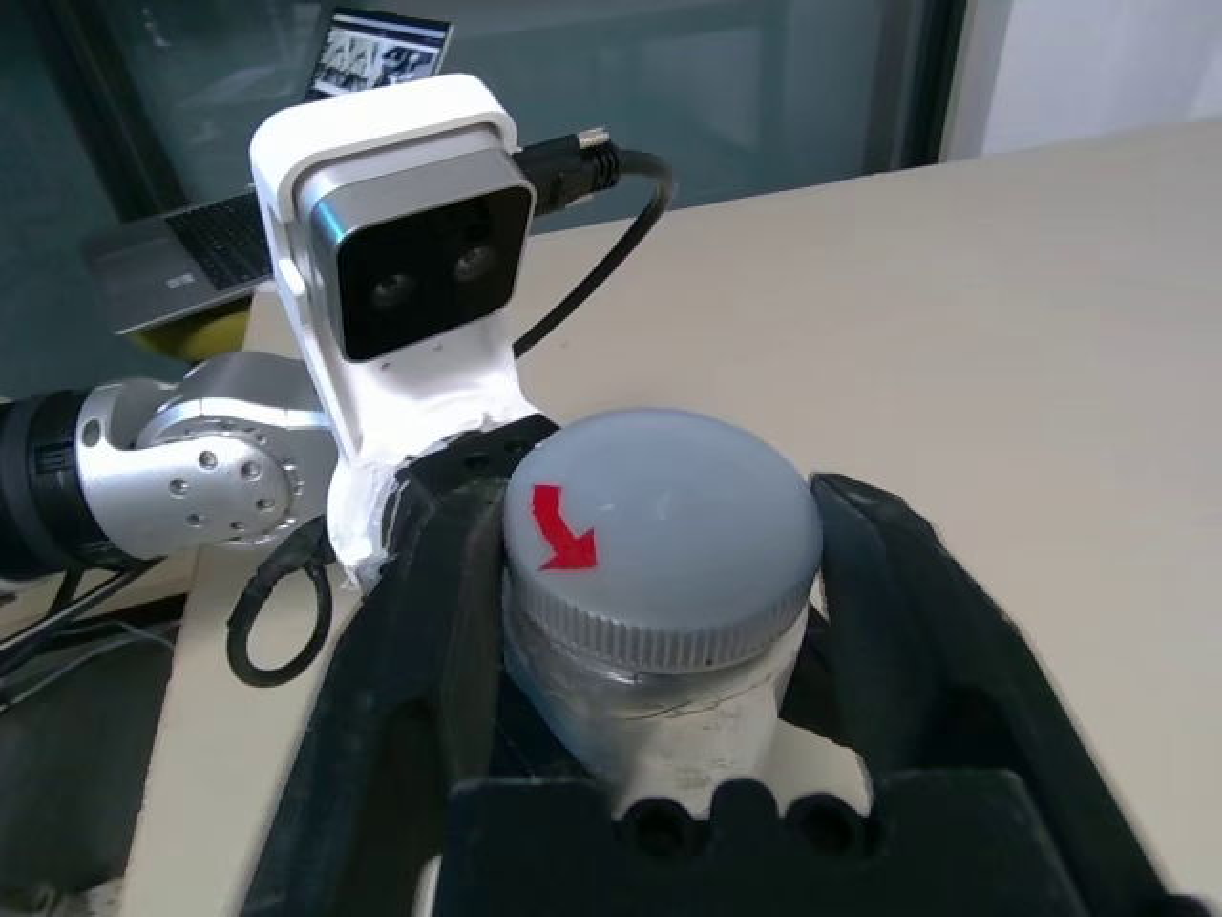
Question: 22 millimeters wide hole, the grey cap near (663, 533) pass or not
Answer: No

Question: What's the straight distance from the red arrow near (575, 553) over to the grey cap near (663, 533)? Answer in millimetres.
Answer: 14

Question: distance camera the grey cap near (663, 533)
Answer in millimetres.
Answer: 117

